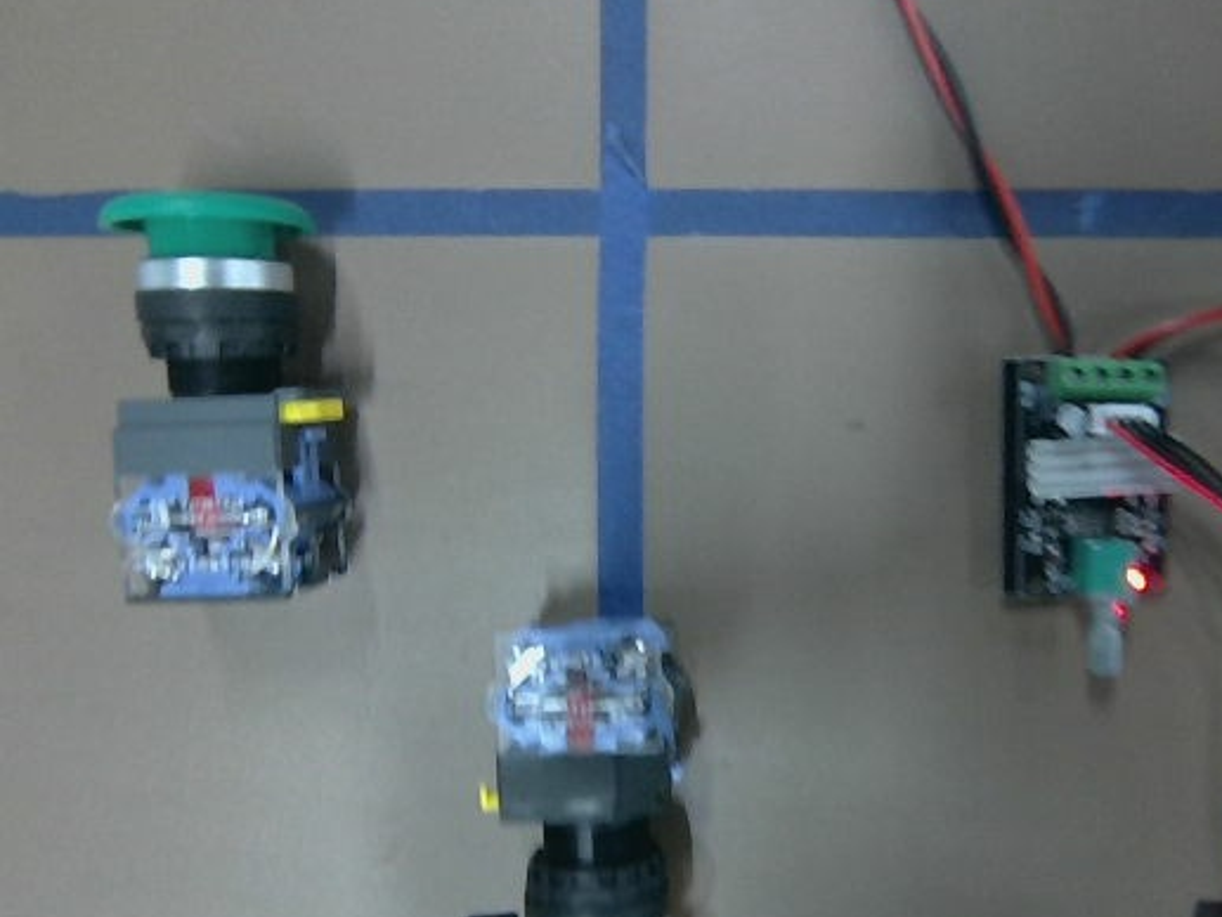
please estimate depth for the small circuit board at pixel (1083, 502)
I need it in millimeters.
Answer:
Approximately 230 mm.
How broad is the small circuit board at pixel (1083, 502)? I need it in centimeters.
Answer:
Approximately 3.3 cm.
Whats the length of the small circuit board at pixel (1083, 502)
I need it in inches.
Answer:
Approximately 1.9 in.
